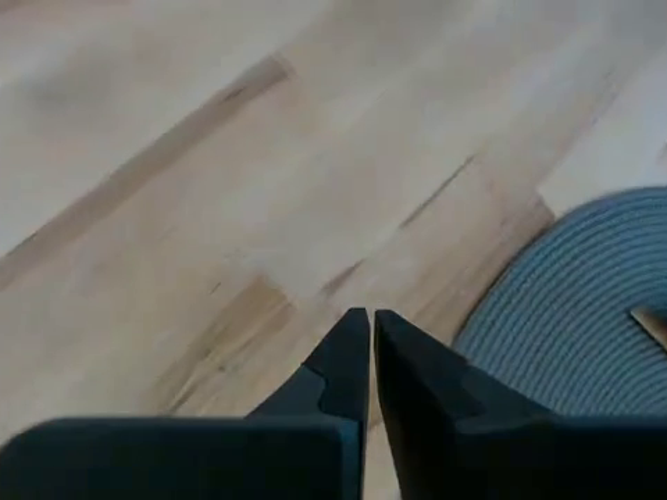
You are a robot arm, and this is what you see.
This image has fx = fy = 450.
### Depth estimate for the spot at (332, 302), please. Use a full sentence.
The spot at (332, 302) is at a depth of 19.1 centimeters.

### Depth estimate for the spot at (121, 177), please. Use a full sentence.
The spot at (121, 177) is at a depth of 16.5 centimeters.

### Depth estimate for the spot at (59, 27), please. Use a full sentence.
The spot at (59, 27) is at a depth of 15.9 centimeters.

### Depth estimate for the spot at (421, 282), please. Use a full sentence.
The spot at (421, 282) is at a depth of 20.5 centimeters.

